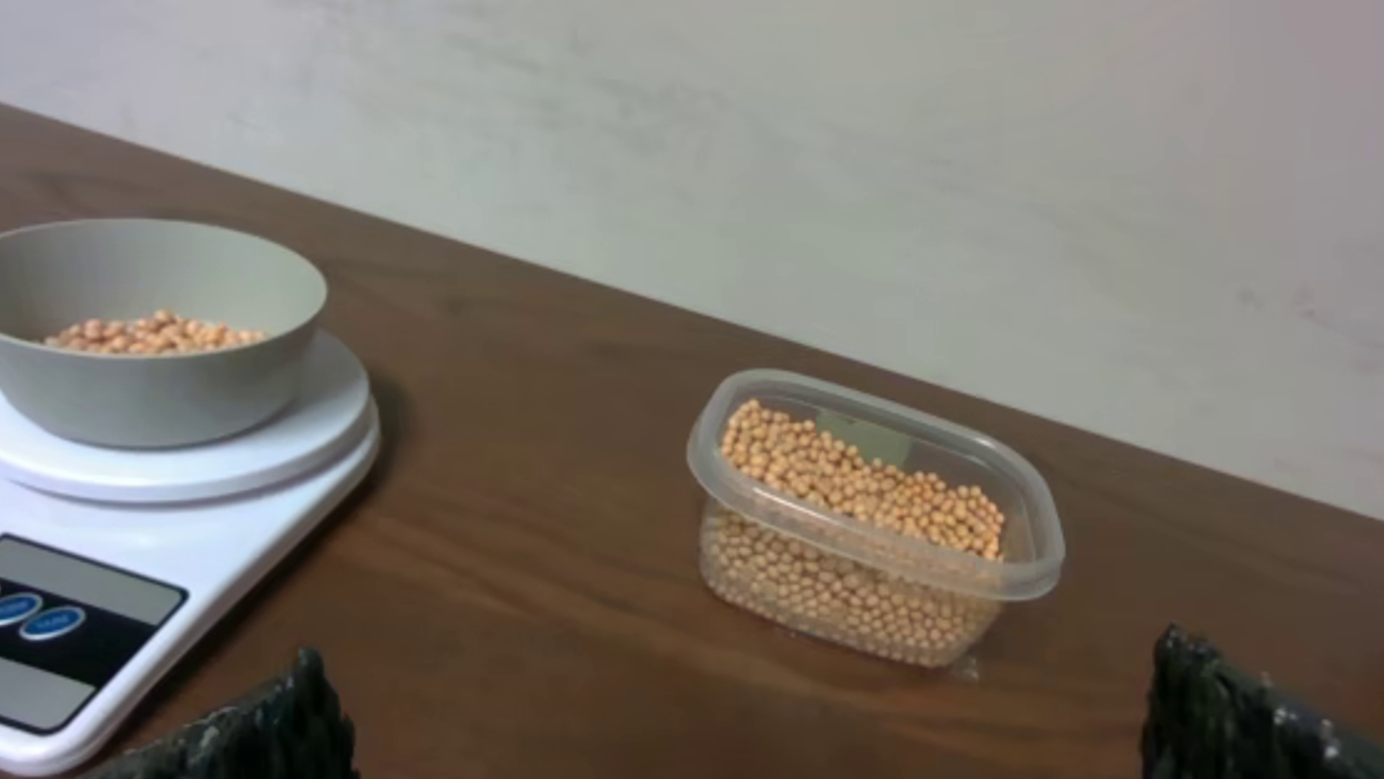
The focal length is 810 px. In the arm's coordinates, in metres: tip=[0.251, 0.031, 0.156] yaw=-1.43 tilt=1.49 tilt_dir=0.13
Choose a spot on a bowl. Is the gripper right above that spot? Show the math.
Bowl: at (53, 275)
Going straight down, the gripper lands: below the picture
Error right in the picture ≈ -0.258 m
Error up in the picture ≈ 0.239 m
Picture right, in the arm's axes = (cos(yaw), sin(yaw)) = (cos(-1.43), sin(-1.43)) = (0.140, -0.990)
Picture up, in the arm's axes = (-sin(yaw), cos(yaw)) = (0.990, 0.140)
Move = error right · picture right + error up · picture up = -0.258 · (0.140, -0.990) + 0.239 · (0.990, 0.140) = (0.200, 0.289) m
Goal = tip + move = (0.251, 0.031) + (0.200, 0.289) = (0.451, 0.320) m
Length of the move = √(0.200² + 0.289²) = 0.351 m
Lined up (within 0.02 m)? 0.351 ≥ 0.02, so no
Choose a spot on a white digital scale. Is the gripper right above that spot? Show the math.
White digital scale: at (108, 546)
Going straight down, the gripper lands: below the picture
Error right in the picture ≈ -0.186 m
Error up in the picture ≈ 0.151 m
Picture right, in the arm's axes = (cos(yaw), sin(yaw)) = (cos(-1.43), sin(-1.43)) = (0.140, -0.990)
Picture up, in the arm's axes = (-sin(yaw), cos(yaw)) = (0.990, 0.140)
Move = error right · picture right + error up · picture up = -0.186 · (0.140, -0.990) + 0.151 · (0.990, 0.140) = (0.123, 0.205) m
Goal = tip + move = (0.251, 0.031) + (0.123, 0.205) = (0.374, 0.236) m
Length of the move = √(0.123² + 0.205²) = 0.239 m
Lined up (within 0.02 m)? 0.239 ≥ 0.02, so no
